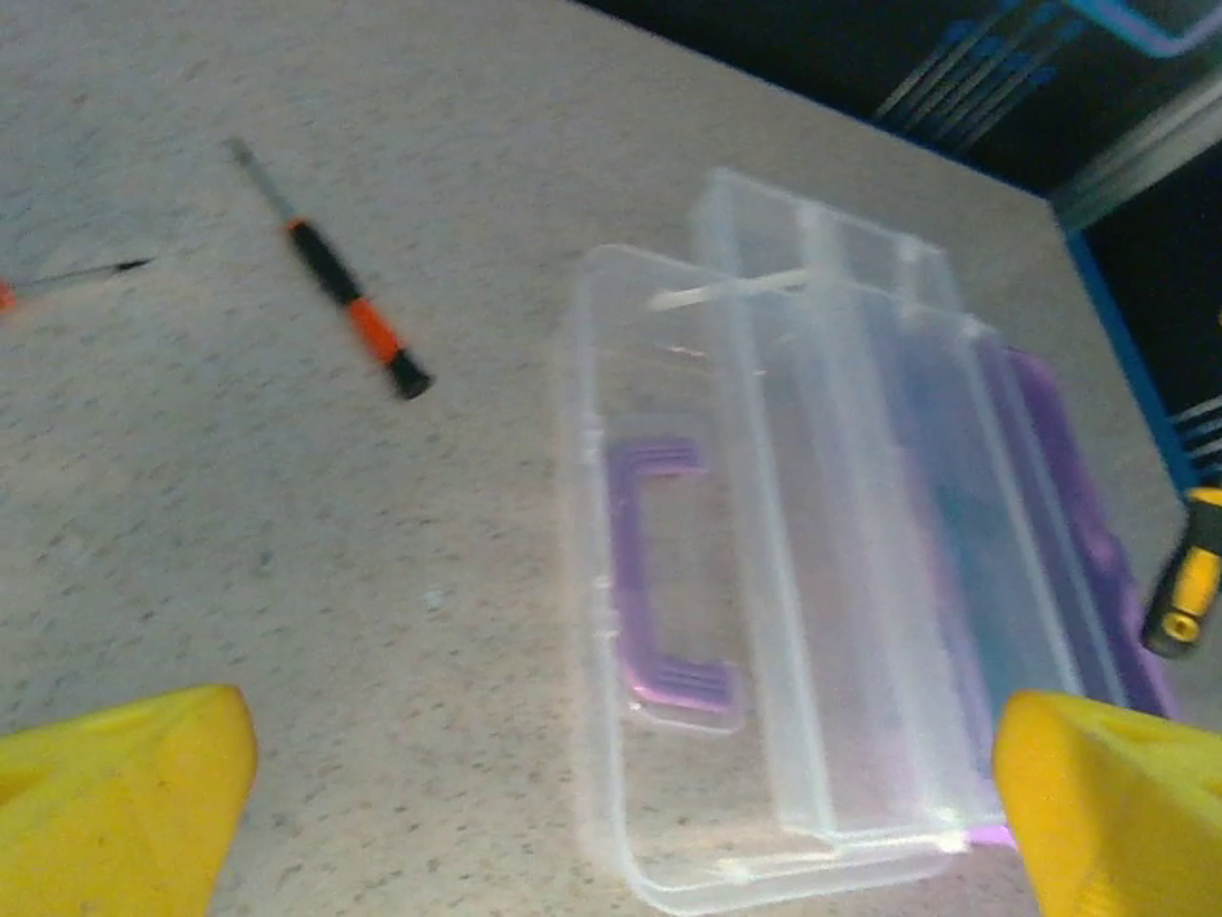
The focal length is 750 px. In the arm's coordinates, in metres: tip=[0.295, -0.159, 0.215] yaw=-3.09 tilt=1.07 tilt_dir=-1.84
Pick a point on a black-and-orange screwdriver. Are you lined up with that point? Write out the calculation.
Black-and-orange screwdriver: pixel (344, 298)
Spot straight below the gripper: (329, 814)
Gap right in the picture: about -0.033 m, after correcting for the viewing angle (in raw pixels, the point is right of the landing spot)
Gap up in the picture: about 0.201 m
Picture right, in the arm's axes = (cos(yaw), sin(yaw)) = (cos(-3.09), sin(-3.09)) = (-0.999, -0.052)
Picture up, in the arm's axes = (-sin(yaw), cos(yaw)) = (0.052, -0.999)
Move = gap right * picture right + gap up * picture up = -0.033 * (-0.999, -0.052) + 0.201 * (0.052, -0.999) = (0.043, -0.199) m
Goal = tip + move = (0.295, -0.159) + (0.043, -0.199) = (0.338, -0.358) m
Distance to move = sqrt(0.043^2 + (-0.199)^2) = 0.204 m
Lined up (within 0.02 m)? 0.204 >= 0.02, so no
